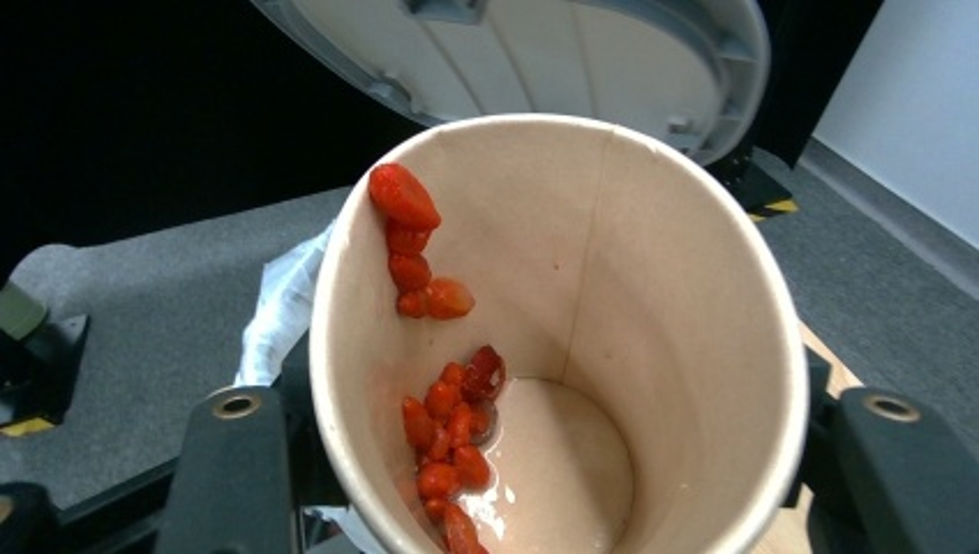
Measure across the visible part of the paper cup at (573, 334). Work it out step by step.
Real size ≈ 7.1 cm
Opposite edges: (312, 332), (797, 336)
Size in the image = sqrt((797 - 312)^2 + (336 - 332)^2) = 485 px
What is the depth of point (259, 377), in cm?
22.3
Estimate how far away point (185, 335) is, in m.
1.301
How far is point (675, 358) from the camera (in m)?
0.114
